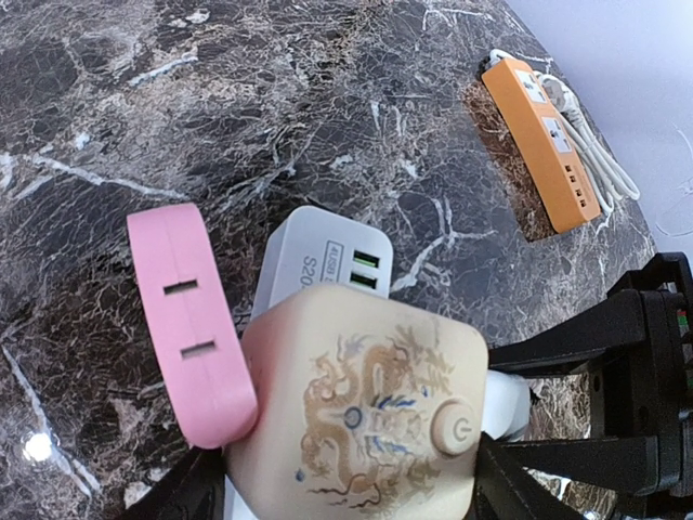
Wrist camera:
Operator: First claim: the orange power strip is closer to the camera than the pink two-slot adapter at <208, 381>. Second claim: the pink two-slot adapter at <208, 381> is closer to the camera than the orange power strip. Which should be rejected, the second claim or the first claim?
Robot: the first claim
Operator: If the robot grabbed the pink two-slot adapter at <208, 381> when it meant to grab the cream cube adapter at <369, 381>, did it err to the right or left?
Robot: left
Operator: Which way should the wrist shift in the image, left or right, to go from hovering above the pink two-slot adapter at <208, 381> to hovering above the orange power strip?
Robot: right
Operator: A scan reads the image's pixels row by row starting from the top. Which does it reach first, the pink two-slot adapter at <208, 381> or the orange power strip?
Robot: the orange power strip
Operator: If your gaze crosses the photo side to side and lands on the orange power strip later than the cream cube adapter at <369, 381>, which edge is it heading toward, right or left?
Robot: right
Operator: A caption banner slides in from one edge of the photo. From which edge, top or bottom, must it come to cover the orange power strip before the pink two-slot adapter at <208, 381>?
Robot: top
